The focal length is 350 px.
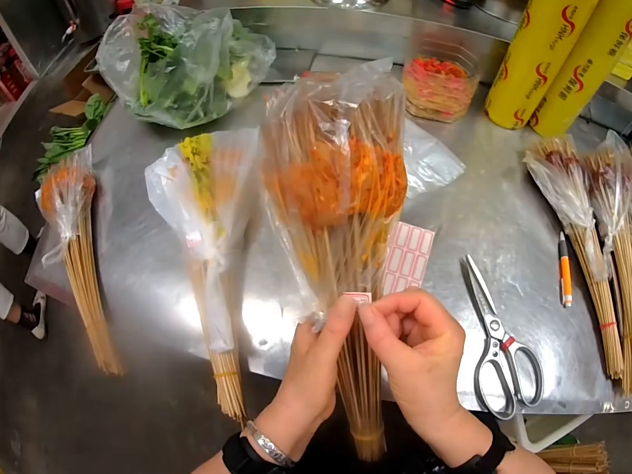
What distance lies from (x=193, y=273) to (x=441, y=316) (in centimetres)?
30.3

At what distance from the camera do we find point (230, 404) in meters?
0.35

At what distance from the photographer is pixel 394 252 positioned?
17.75 inches

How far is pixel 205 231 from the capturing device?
0.43 metres

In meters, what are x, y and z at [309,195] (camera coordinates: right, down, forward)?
(-0.004, -0.028, 0.236)

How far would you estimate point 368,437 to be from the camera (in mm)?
332

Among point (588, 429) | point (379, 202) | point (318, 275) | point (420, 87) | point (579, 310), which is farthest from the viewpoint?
point (588, 429)

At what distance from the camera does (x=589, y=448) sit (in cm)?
52.3

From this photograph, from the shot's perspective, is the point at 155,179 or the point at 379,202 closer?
the point at 379,202

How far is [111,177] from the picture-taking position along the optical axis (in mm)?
551

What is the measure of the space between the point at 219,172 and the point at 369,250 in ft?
0.96

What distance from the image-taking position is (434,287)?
428 millimetres

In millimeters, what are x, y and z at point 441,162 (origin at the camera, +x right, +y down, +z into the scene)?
(194, -119, 507)

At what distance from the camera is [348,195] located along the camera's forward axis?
8.94 inches

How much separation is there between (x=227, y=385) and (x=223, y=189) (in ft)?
0.82

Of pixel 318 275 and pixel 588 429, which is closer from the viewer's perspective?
pixel 318 275

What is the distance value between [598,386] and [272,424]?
0.45 meters

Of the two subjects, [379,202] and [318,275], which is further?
[318,275]

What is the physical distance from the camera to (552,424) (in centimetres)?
58.7

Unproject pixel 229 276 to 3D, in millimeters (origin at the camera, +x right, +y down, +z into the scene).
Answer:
(-107, 48, 412)

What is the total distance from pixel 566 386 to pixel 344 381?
321 millimetres

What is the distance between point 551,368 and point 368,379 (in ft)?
0.90

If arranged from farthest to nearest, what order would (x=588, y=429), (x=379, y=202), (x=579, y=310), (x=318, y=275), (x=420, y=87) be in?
(x=588, y=429)
(x=420, y=87)
(x=579, y=310)
(x=318, y=275)
(x=379, y=202)
